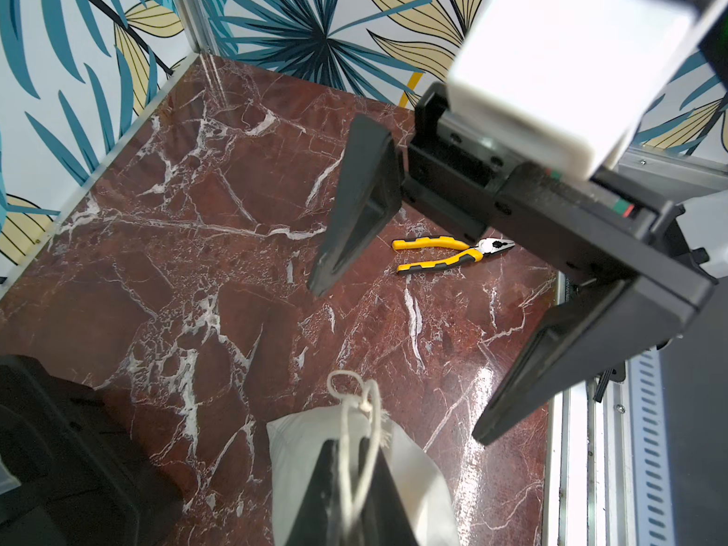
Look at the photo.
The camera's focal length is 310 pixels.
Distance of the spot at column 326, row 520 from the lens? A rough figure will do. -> ~63mm.
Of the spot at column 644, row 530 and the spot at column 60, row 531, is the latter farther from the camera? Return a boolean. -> False
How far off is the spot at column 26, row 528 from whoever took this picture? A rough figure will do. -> ~171mm.
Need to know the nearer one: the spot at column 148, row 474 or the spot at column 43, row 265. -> The spot at column 148, row 474.
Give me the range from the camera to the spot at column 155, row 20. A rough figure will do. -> ~541mm.
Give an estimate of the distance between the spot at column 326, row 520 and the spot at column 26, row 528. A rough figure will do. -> ~235mm.
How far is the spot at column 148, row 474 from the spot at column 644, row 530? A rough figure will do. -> ~518mm.
